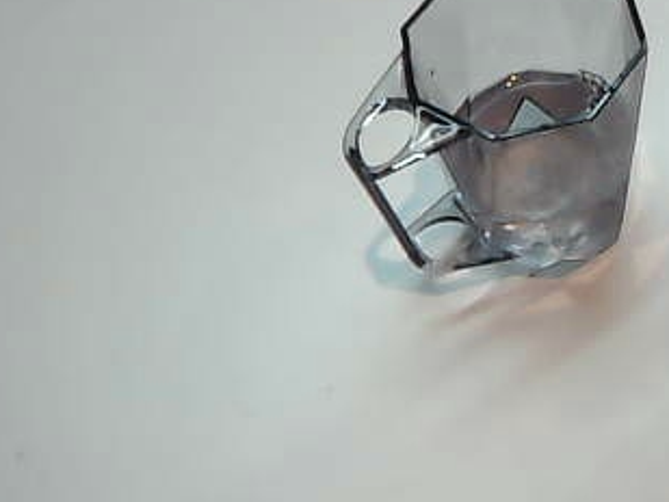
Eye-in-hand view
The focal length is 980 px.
1. Tell me how far into the scene the surface at column 156, row 466 sits, measured from the camera.
[1] 39.1 centimeters
[2] 68.1 centimeters
[3] 22.5 centimeters
1
2. What's the range from the camera to the surface at column 496, row 353?
[1] 9.4 centimeters
[2] 74.3 centimeters
[3] 37.3 centimeters
[4] 18.8 centimeters
3
3. which of the surface at column 83, row 223 and the surface at column 646, row 150 does the camera see from farther away
[1] the surface at column 83, row 223
[2] the surface at column 646, row 150
1
4. How far away from the viewer does the surface at column 5, row 293 sit?
[1] 22.0 centimeters
[2] 45.4 centimeters
2
5. Could you work out the distance between the surface at column 167, row 412 and the surface at column 156, row 466?
[1] 2.2 centimeters
[2] 1.0 centimeters
1
